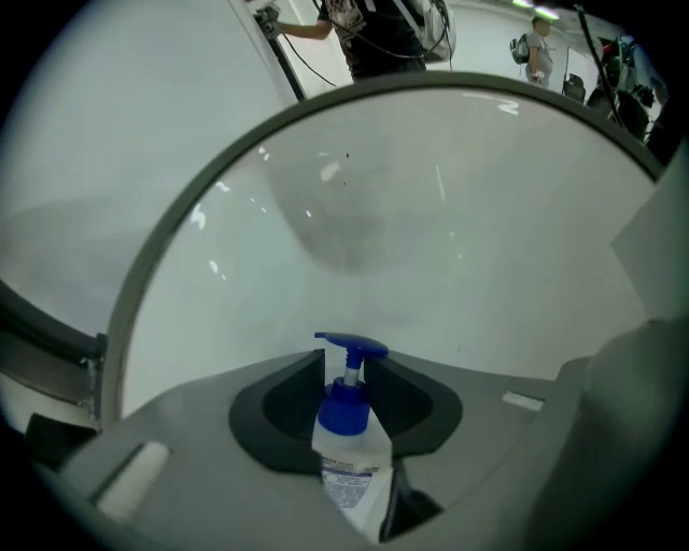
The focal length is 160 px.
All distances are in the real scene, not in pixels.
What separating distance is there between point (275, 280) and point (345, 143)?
0.116 m

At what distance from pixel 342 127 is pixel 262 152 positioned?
66 millimetres

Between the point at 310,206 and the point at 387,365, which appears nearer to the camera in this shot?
the point at 387,365

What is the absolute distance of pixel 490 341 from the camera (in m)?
0.136

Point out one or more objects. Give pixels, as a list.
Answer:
- small white pump bottle (348, 441)

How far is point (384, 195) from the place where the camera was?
0.116 meters

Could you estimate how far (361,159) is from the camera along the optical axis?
10.5 cm

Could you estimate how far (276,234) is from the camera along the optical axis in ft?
0.403

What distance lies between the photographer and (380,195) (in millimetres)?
116

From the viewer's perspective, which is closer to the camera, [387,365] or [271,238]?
[387,365]

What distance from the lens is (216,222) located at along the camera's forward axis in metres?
0.098

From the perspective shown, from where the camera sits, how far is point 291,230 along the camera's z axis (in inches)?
4.88

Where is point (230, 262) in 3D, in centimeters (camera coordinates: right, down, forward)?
(-8.5, -0.9, 10.5)

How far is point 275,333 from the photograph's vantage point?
116mm

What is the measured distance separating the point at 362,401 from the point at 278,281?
0.103 meters

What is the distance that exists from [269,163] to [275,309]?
0.386 ft

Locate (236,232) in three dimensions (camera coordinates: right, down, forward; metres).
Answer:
(-0.082, -0.031, 0.106)

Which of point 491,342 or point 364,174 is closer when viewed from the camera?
point 364,174
